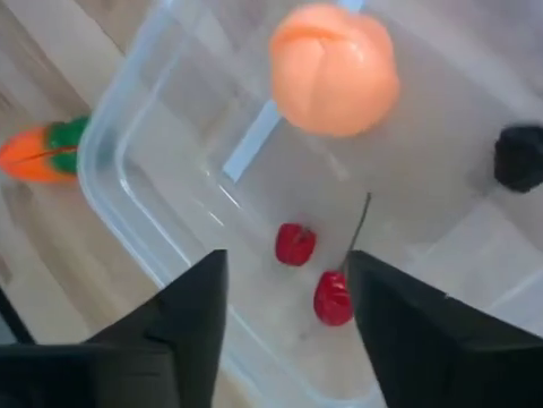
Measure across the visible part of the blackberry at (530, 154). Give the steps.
Real size ≈ 2.5 cm
Edge pixels: (530, 125), (530, 189)
Size in pixels = 189 - 125 = 64 px
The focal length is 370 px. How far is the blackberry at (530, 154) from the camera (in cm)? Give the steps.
Distance from the camera = focal length * real size / size in pixels = 370 * 2.5 / 64 = 14.5 cm
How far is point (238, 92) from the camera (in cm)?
20.8
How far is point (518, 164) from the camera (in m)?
0.142
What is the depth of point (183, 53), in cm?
22.1
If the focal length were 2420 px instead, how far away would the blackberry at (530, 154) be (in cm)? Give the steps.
Distance from the camera = focal length * real size / size in pixels = 2420 * 2.5 / 64 = 94.5 cm
